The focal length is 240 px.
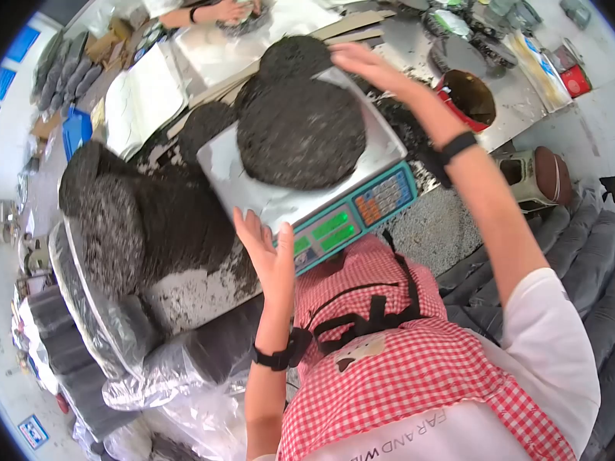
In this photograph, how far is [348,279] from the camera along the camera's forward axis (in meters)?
0.452

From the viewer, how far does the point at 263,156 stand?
0.327m

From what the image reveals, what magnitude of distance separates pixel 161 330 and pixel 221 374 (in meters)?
0.290

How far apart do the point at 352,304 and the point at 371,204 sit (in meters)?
0.186

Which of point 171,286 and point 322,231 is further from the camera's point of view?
point 171,286

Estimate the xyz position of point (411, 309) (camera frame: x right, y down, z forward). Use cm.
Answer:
(16.0, 12.2, 32.6)

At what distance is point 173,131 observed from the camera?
650 mm

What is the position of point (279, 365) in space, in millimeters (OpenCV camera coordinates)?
(-43, 197, 306)

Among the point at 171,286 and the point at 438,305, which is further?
the point at 171,286

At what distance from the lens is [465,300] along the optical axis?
0.881m

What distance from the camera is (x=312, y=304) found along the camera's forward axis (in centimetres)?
46.4

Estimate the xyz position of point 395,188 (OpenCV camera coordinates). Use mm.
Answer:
(165, -80, 423)

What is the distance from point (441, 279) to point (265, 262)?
125.5 cm

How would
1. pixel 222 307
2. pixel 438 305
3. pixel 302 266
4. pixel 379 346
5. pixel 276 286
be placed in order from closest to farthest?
pixel 379 346 < pixel 276 286 < pixel 438 305 < pixel 302 266 < pixel 222 307

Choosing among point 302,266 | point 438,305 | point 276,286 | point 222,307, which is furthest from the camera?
point 222,307

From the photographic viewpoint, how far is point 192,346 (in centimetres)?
61.2

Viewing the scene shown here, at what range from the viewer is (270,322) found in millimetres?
306

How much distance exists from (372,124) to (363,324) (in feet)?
1.108

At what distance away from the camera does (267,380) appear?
0.967 ft

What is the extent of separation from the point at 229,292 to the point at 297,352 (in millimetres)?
374

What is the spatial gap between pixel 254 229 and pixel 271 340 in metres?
0.175

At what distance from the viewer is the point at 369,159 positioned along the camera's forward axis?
0.388m
